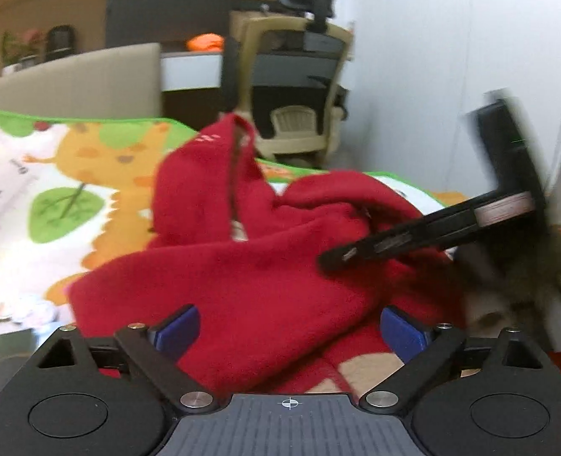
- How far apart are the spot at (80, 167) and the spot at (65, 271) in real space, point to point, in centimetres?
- Somewhere around 31 centimetres.
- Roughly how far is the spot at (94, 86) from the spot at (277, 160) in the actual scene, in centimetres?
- Around 85 centimetres, point to point.
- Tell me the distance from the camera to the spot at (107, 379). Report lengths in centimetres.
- About 6 centimetres.
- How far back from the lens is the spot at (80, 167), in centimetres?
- Maybe 51 centimetres.
